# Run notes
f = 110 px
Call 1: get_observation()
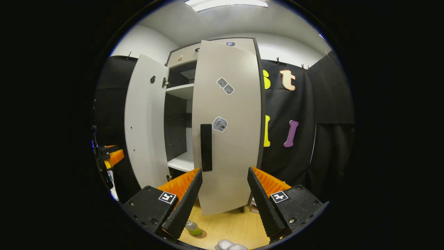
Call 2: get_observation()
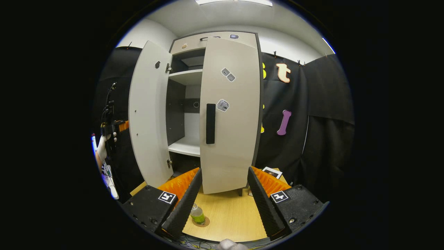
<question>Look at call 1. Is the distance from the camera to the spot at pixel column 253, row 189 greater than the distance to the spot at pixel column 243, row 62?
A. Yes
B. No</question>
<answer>B. No</answer>
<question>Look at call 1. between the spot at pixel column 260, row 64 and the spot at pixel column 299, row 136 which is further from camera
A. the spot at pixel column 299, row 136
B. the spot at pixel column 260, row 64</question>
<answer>A. the spot at pixel column 299, row 136</answer>
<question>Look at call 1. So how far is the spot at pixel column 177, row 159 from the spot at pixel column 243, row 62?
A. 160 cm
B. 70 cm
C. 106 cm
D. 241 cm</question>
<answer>B. 70 cm</answer>
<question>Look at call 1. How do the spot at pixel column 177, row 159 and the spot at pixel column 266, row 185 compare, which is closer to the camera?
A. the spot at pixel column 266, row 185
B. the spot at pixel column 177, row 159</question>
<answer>A. the spot at pixel column 266, row 185</answer>
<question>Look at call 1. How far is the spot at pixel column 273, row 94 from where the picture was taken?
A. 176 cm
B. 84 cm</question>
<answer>B. 84 cm</answer>
